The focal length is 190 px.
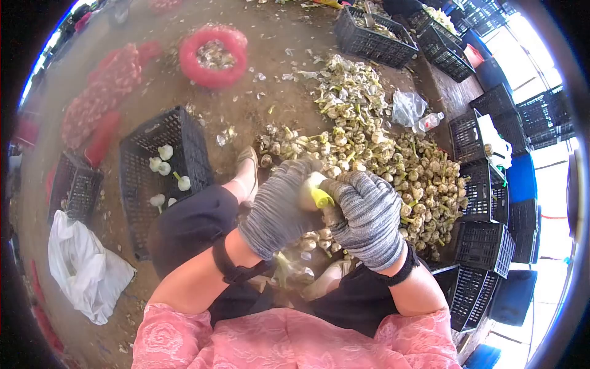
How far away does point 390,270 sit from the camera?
20.3 cm

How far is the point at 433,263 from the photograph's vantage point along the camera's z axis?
0.729 m

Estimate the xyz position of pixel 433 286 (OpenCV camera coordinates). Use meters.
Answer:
(0.219, 0.144, 0.208)

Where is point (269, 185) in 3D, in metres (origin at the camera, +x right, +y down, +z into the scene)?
(-0.028, -0.010, 0.220)

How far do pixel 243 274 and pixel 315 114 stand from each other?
693 millimetres

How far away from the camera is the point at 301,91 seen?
2.467 feet

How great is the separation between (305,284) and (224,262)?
504mm

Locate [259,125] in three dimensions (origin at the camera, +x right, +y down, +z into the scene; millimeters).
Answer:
(-136, -272, 702)

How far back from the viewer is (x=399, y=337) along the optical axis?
8.07 inches

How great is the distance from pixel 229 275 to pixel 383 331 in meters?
0.334

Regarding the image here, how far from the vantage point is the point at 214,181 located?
2.112 ft

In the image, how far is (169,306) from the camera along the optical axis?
0.607ft

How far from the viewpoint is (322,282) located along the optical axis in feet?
1.869

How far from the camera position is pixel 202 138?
647mm

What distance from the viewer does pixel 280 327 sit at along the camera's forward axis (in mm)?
258
